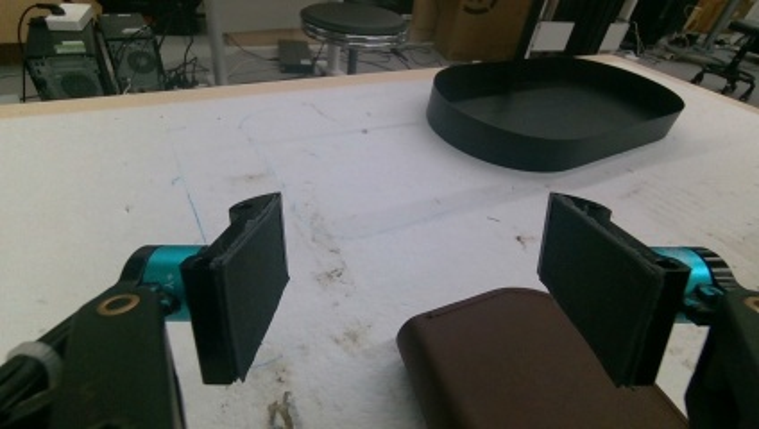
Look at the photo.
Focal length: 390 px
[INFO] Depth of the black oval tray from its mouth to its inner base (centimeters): 2.9
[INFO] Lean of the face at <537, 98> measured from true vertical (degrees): 89
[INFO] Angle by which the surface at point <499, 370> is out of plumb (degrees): 89
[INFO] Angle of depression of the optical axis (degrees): 39
